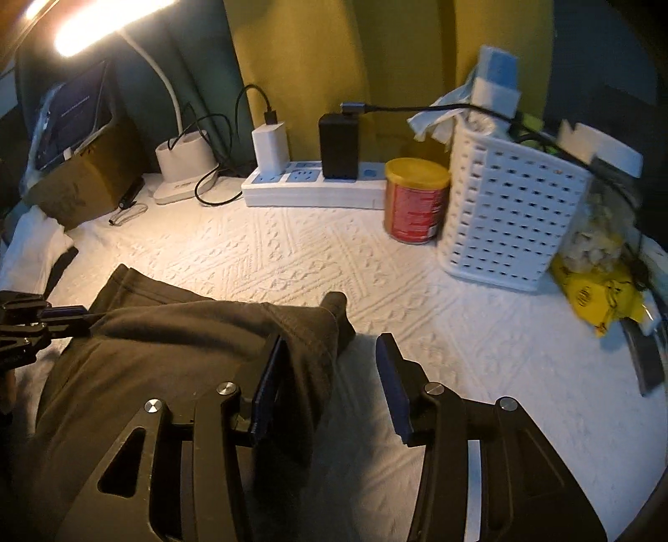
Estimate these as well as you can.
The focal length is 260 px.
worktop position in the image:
(292, 259)
